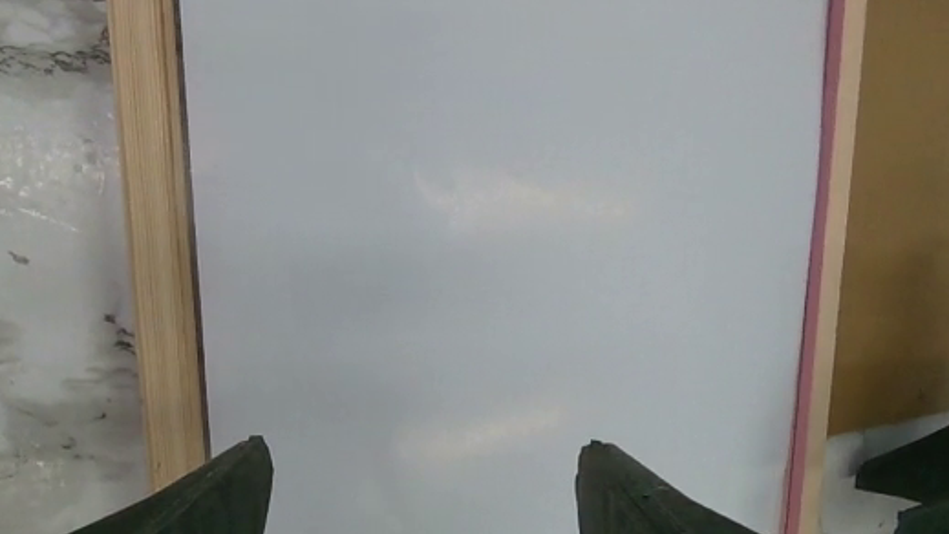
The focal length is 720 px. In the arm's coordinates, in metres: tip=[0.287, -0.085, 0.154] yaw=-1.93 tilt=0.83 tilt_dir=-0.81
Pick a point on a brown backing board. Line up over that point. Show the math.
Brown backing board: pixel (938, 297)
Going straight down, the gripper lands at: (284, 371)
Gap right in the picture ≈ 0.394 m
Gap up in the picture ≈ 0.021 m
Picture right, in the arm's axes = (cos(yaw), sin(yaw)) = (cos(-1.93), sin(-1.93)) = (-0.352, -0.936)
Picture up, in the arm's axes = (-sin(yaw), cos(yaw)) = (0.936, -0.352)
Move = gap right · picture right + gap up · picture up = 0.394 · (-0.352, -0.936) + 0.021 · (0.936, -0.352) = (-0.119, -0.376) m
Goal = tip + move = (0.287, -0.085) + (-0.119, -0.376) = (0.168, -0.461) m
Distance to move = √((-0.119)² + (-0.376)²) = 0.394 m
Lined up already (within 0.02 m)? 0.394 ≥ 0.02, so no
